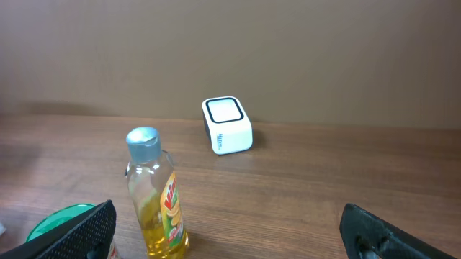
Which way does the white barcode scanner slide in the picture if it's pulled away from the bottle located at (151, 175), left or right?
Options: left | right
right
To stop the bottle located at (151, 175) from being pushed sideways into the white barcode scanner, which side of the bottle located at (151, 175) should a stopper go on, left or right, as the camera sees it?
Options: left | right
right
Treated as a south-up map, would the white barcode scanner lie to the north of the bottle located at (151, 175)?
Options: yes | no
no
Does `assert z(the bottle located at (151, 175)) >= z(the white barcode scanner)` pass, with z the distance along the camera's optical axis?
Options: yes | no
no
